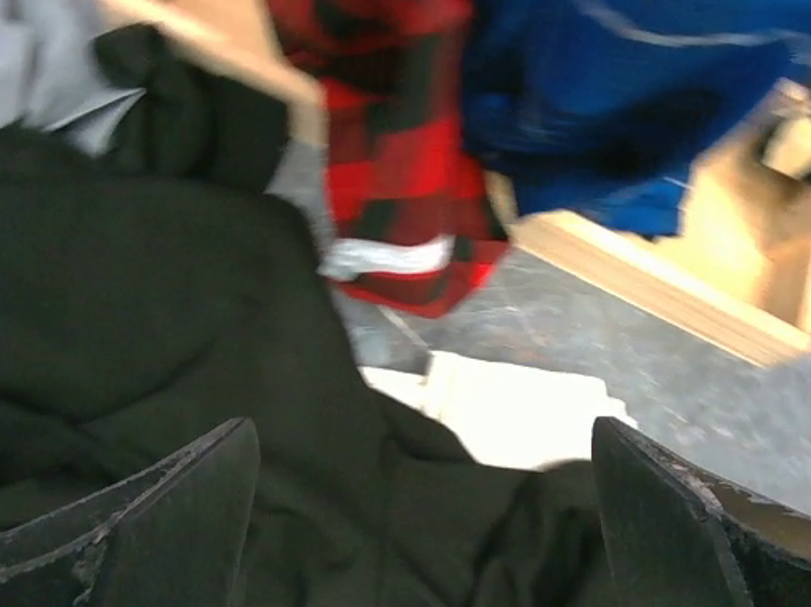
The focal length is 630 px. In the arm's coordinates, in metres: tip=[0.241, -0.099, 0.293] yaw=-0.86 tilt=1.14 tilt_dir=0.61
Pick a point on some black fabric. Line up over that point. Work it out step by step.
Black fabric: pixel (106, 316)
Going straight down, the gripper lands at: (333, 479)
Error right in the image ≈ -0.133 m
Error up in the image ≈ 0.088 m
Image right, in the arm's axes = (cos(yaw), sin(yaw)) = (cos(-0.86), sin(-0.86)) = (0.652, -0.758)
Image up, in the arm's axes = (-sin(yaw), cos(yaw)) = (0.758, 0.652)
Move = error right * image right + error up * image up = -0.133 * (0.652, -0.758) + 0.088 * (0.758, 0.652) = (-0.020, 0.158) m
New position = tip + move = (0.241, -0.099) + (-0.020, 0.158) = (0.221, 0.059) m
Length of the move = sqrt((-0.020)^2 + 0.158^2) = 0.159 m
Lined up before moving (within 0.02 m)? 0.159 >= 0.02, so no
